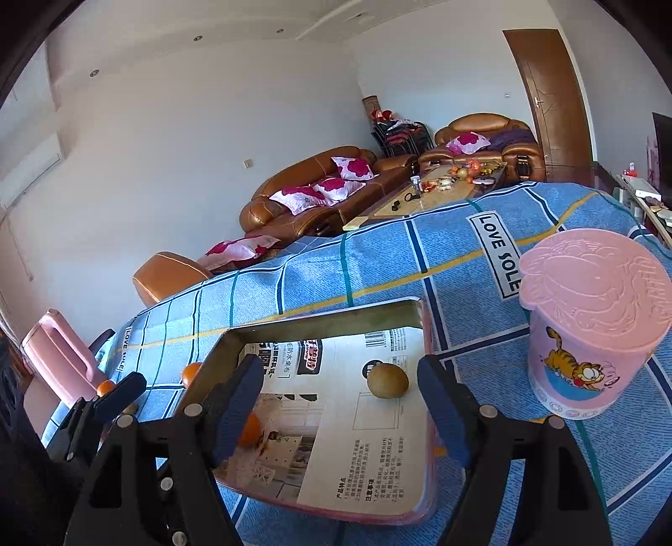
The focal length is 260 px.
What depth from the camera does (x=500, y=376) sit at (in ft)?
0.50

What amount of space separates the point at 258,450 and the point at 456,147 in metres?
3.35

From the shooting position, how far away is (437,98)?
2860 millimetres

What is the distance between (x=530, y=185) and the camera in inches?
9.08

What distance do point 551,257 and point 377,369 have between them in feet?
0.45

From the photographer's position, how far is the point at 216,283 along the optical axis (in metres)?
0.34

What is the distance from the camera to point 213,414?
0.236 ft

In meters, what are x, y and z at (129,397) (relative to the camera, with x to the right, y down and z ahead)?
(-0.159, 0.082, 0.135)

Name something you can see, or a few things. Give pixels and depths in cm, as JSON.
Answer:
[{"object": "blue tablecloth", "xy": [496, 256], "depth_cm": 20.2}]

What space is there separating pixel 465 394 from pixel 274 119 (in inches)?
130.18

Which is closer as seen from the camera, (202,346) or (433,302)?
(433,302)

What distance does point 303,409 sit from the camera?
19.4 centimetres

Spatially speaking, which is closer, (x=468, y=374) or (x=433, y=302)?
(x=468, y=374)

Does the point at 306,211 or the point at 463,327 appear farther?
the point at 306,211

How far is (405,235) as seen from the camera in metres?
0.26

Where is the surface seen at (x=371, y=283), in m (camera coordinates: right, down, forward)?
(0.032, -0.005, 0.250)

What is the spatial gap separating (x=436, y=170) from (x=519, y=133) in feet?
5.17

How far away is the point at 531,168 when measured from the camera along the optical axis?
1961 mm
